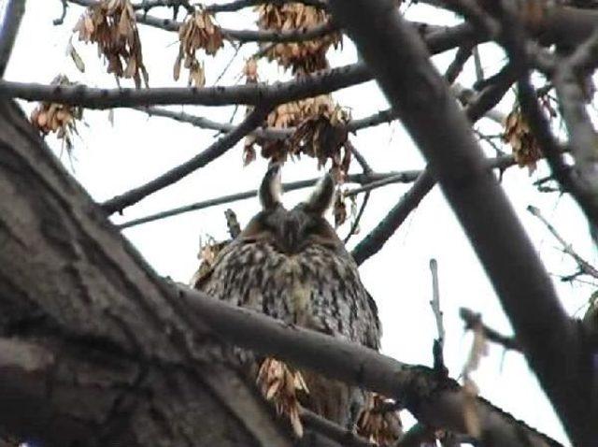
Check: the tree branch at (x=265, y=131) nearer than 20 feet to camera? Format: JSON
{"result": true}
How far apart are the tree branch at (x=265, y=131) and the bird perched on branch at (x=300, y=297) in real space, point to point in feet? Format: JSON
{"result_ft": 2}
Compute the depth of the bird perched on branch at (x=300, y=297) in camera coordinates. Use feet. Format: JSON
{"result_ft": 11}
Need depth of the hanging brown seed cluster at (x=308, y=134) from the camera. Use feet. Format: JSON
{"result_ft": 9}
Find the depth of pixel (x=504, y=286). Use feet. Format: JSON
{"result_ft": 5}
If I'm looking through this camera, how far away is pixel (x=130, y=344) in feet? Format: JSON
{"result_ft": 5}
